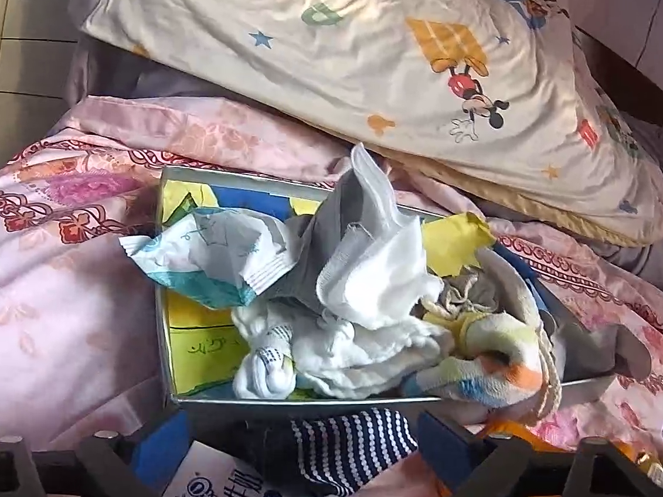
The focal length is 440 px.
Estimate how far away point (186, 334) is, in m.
0.247
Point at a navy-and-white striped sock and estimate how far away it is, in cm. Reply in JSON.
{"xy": [353, 447], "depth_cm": 17.5}
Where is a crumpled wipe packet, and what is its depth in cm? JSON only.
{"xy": [207, 256], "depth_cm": 22.0}
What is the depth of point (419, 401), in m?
0.205
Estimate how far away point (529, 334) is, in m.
0.215
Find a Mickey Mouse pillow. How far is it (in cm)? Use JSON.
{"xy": [359, 22], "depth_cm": 48.1}
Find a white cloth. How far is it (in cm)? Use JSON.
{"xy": [394, 268], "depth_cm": 21.8}
